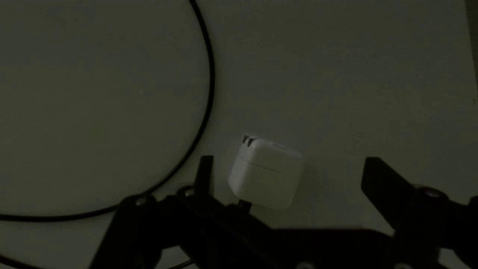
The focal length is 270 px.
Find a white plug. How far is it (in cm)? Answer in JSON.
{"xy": [267, 168], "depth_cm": 19.1}
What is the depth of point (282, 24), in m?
0.209
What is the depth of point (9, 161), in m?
0.179
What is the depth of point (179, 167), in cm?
20.5
